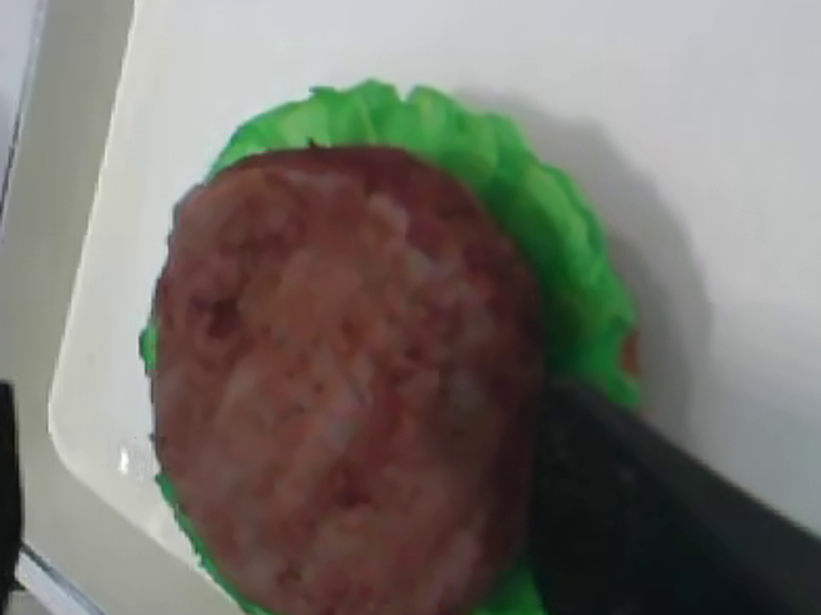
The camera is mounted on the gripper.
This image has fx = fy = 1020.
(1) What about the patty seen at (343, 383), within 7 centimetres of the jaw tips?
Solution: Yep
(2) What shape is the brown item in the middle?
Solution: Roughly round, slightly oval
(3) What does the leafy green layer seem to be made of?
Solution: Probably plastic or rubber
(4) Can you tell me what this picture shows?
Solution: A close-up of a brown burger patty on ruffled green lettuce, which look like toy food, over a white surface with a dark gripper finger beside them.
